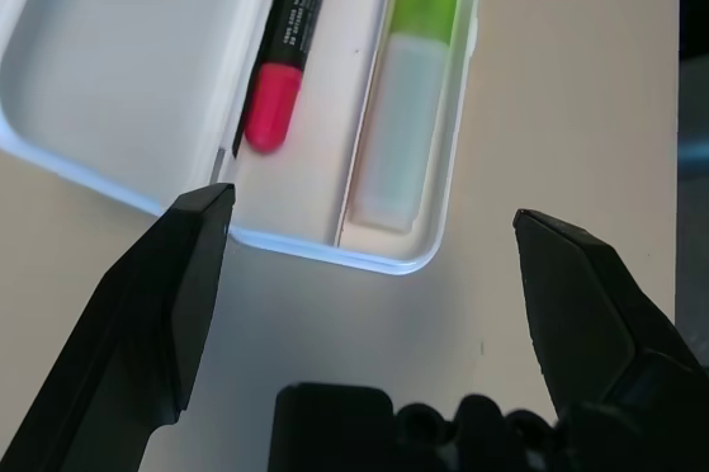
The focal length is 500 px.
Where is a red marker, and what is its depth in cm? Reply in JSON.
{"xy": [294, 22], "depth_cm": 20.6}
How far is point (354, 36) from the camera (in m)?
0.22
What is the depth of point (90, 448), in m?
0.06
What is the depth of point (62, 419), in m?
0.06
